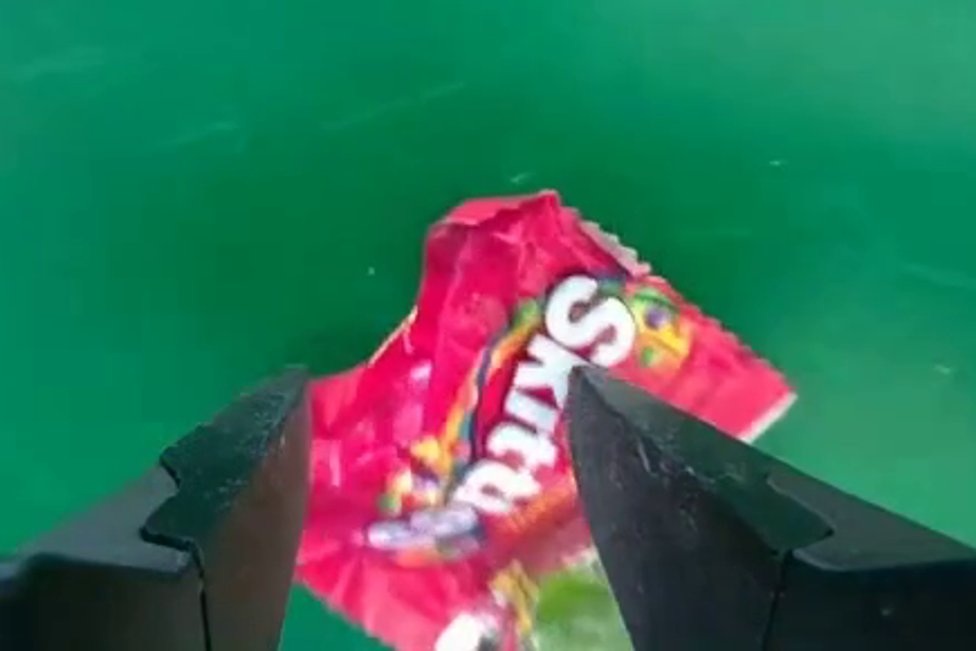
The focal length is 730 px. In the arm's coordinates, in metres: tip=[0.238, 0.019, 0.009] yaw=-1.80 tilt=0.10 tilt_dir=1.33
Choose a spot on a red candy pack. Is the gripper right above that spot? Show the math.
Red candy pack: at (445, 512)
Going straight down, the gripper lands at: (457, 403)
Gap right in the image: about -0.001 m
Gap up in the image: about -0.021 m
Image right, in the arm's axes = (cos(yaw), sin(yaw)) = (cos(-1.80), sin(-1.80)) = (-0.227, -0.974)
Image up, in the arm's axes = (-sin(yaw), cos(yaw)) = (0.974, -0.227)
Move = gap right * image right + gap up * image up = -0.001 * (-0.227, -0.974) + (-0.021) * (0.974, -0.227) = (-0.020, 0.006) m
Goal = tip + move = (0.238, 0.019) + (-0.020, 0.006) = (0.218, 0.025) m
Distance to move = sqrt((-0.020)^2 + 0.006^2) = 0.021 m
Lined up (within 0.02 m)? 0.021 >= 0.02, so no
